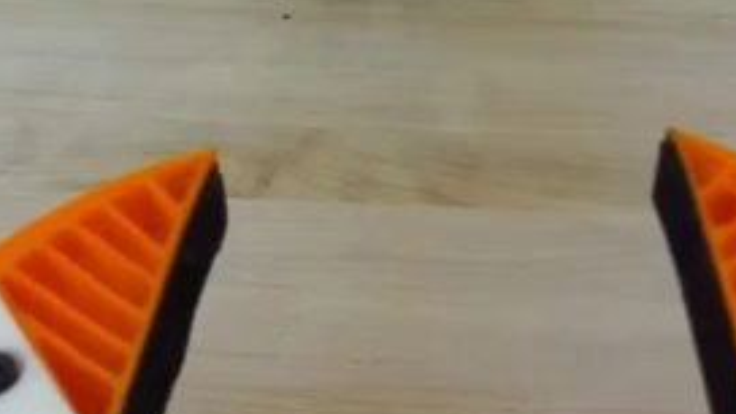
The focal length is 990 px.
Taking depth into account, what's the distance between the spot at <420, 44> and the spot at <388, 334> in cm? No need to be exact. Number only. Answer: 18
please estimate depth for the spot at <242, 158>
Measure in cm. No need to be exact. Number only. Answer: 43
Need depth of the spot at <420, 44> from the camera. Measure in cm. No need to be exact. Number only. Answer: 49
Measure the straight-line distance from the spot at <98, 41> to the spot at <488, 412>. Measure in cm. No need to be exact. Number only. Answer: 28
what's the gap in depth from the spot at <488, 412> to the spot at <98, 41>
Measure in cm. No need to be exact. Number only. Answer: 16
